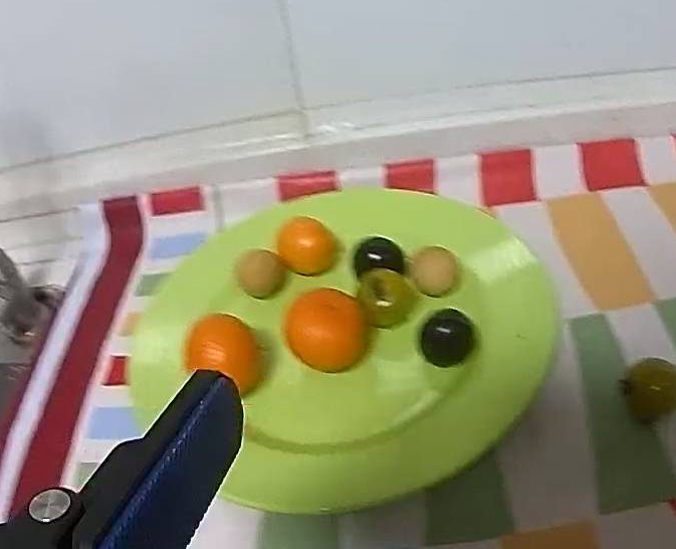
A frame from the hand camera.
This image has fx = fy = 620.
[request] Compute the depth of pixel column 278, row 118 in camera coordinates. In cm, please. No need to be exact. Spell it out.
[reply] Forty-one centimetres.
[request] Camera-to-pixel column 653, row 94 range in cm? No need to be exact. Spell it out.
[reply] Thirty-eight centimetres.
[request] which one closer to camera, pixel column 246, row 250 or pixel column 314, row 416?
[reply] Pixel column 314, row 416.
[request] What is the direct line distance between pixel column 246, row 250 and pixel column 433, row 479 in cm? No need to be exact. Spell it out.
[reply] Eighteen centimetres.
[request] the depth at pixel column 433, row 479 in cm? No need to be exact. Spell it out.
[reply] Twenty-three centimetres.
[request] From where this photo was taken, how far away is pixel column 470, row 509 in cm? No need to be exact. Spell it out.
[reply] Twenty-three centimetres.
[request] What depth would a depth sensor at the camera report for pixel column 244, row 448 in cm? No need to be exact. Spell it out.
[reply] Twenty-seven centimetres.
